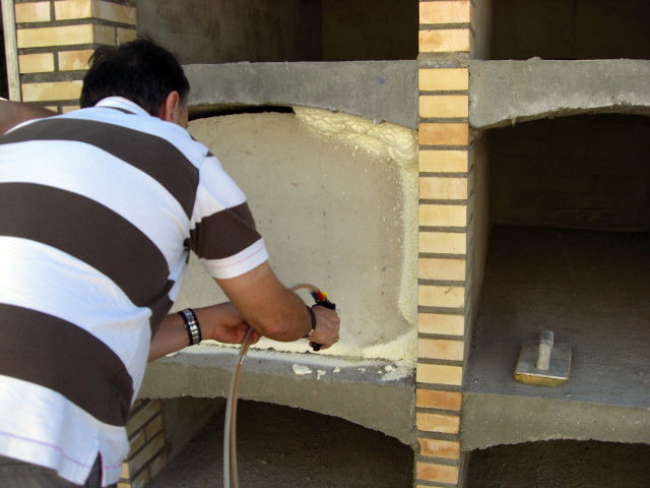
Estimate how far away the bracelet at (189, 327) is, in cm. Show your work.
Edges: (185, 309), (197, 344)
Physical size ≈ 7.1 cm
Size in pixels = √((197 − 185)² + (344 − 309)²) = 37 px
Focal length ≈ 710 px
Depth = focal length × physical size ÷ size in pixels = 710 × 7.1 ÷ 37 = 136.2 cm
